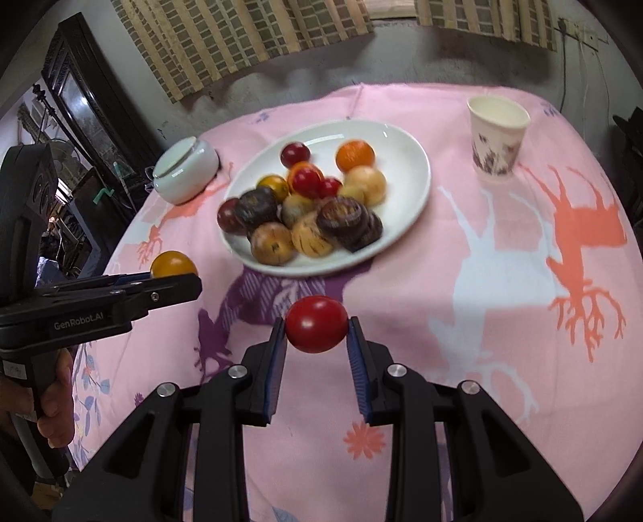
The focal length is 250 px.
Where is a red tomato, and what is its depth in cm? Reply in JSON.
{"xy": [318, 319], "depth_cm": 10.9}
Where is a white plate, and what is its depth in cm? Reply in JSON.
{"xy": [402, 160], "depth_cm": 26.5}
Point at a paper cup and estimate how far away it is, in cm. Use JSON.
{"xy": [490, 156], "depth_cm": 19.9}
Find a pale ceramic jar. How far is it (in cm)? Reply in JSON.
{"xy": [188, 166], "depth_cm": 36.2}
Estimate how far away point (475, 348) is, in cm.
15.6
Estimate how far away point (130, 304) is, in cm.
9.4
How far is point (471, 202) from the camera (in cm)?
21.7
